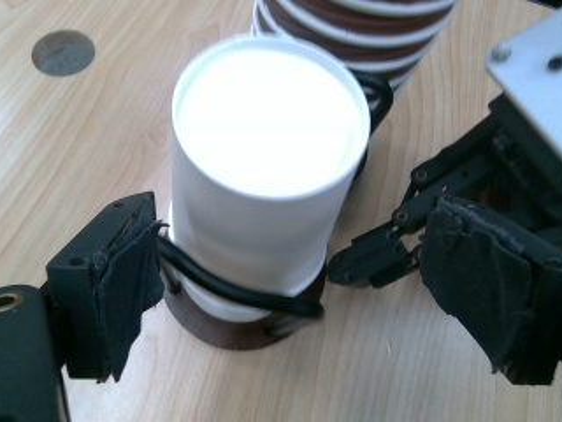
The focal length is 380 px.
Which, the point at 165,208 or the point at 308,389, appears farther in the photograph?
the point at 165,208

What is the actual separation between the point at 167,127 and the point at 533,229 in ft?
0.776

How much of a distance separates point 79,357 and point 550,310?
83mm

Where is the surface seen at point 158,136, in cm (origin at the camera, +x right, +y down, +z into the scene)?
(-9.2, -5.6, 28.1)

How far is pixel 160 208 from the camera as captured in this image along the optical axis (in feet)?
0.853

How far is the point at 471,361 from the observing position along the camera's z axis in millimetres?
252

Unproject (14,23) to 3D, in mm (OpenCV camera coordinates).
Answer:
(-223, -157, 301)

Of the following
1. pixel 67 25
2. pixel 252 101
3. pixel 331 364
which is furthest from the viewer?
pixel 67 25

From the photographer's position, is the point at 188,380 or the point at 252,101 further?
the point at 188,380

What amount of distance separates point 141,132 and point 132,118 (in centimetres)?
1.5

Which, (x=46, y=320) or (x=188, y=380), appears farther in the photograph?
(x=188, y=380)

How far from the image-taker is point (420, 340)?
0.253 m

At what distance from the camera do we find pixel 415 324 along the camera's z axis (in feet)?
0.841

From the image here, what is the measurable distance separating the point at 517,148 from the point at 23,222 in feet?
0.930

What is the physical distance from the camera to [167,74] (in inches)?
11.97

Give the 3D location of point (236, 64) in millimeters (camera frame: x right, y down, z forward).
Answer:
(-16, -51, 132)

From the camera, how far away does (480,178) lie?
0.590ft

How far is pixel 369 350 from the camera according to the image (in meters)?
0.245

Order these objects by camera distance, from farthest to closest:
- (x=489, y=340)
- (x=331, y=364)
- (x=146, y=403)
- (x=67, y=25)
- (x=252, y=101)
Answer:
1. (x=67, y=25)
2. (x=331, y=364)
3. (x=146, y=403)
4. (x=252, y=101)
5. (x=489, y=340)

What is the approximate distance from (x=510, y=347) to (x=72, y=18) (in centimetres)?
37.7

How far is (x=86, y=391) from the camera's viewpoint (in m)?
0.211

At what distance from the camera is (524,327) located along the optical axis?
6.8 centimetres

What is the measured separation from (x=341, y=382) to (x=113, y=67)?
11.32 inches
